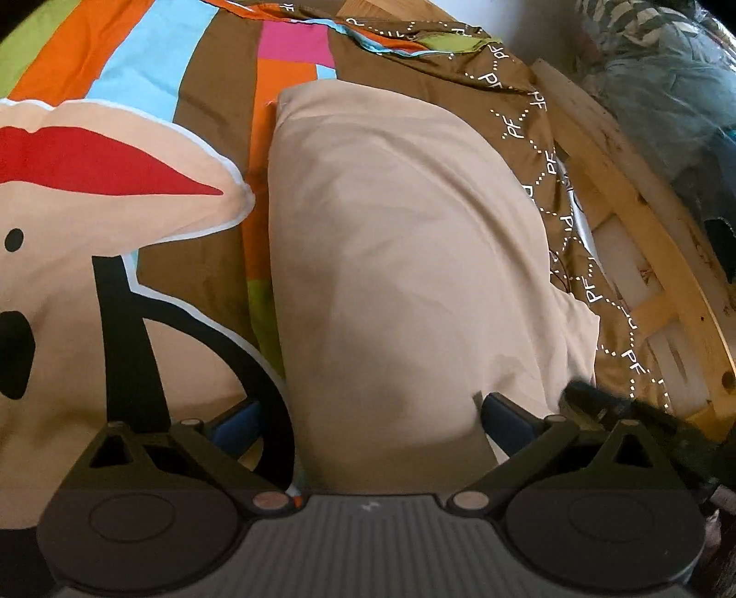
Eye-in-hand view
[request] Say the depth of the point at (402, 407). In m, please. A rough figure will do.
[reply] 0.12 m
[request] Say the depth of the point at (360, 33). In m, please. A rough figure will do.
[reply] 0.34 m
[request] Say the depth of the point at (623, 339). In m, please. A rough figure will do.
[reply] 0.31 m
[request] Say the depth of the point at (218, 321). In m, please. A rough figure will do.
[reply] 0.17 m
